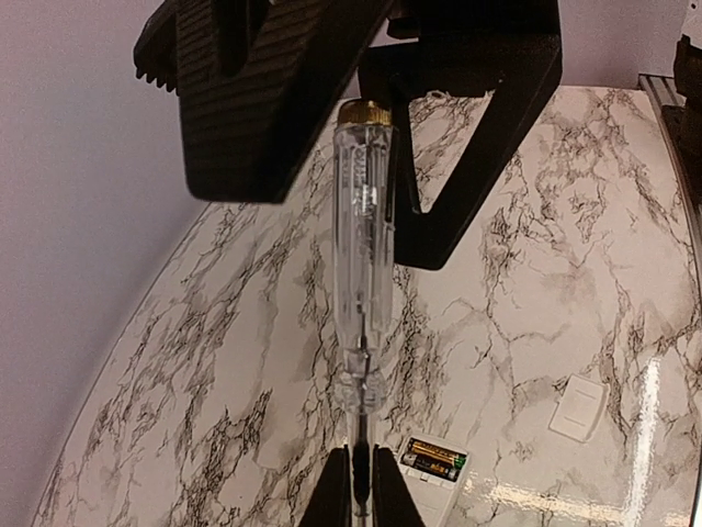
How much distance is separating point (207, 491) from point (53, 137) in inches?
20.20

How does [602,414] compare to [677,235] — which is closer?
[602,414]

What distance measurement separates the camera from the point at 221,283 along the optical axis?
18.69 inches

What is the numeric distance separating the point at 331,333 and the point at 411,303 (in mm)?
84

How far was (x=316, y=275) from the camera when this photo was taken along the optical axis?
1.374 feet

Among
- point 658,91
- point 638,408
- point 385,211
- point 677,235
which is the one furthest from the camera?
point 658,91

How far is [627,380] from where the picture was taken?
0.751 feet

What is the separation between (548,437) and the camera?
23.1 centimetres

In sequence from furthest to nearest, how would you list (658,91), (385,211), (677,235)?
(658,91) > (677,235) > (385,211)

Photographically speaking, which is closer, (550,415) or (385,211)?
(385,211)

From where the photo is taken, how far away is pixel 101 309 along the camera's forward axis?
1.617 feet

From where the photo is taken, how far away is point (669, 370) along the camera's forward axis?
21.6cm

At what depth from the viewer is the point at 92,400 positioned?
1.430 feet

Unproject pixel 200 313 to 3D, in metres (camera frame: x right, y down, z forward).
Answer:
(-0.208, 0.056, 0.455)

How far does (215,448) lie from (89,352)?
0.325 m

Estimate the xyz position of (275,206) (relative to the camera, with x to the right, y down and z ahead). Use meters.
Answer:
(-0.122, -0.095, 0.535)

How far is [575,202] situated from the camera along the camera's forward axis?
1.138 feet

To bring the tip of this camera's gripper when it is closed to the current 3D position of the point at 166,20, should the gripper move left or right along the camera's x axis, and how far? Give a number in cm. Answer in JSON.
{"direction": "left", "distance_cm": 6.6}

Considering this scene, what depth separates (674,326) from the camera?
23.3cm

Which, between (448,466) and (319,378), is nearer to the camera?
(448,466)

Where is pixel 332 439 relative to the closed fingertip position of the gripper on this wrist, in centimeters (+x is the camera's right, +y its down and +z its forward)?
(-2.3, 9.1, 20.1)

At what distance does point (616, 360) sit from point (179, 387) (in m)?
0.450

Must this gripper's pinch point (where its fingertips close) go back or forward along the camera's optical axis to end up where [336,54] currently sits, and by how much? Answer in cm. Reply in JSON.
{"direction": "back", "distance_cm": 5.8}

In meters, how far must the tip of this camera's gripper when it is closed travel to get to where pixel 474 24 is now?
0.136

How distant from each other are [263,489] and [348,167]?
30.9cm

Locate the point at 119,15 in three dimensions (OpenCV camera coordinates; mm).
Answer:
(-396, -422, 424)

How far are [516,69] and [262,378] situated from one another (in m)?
0.347
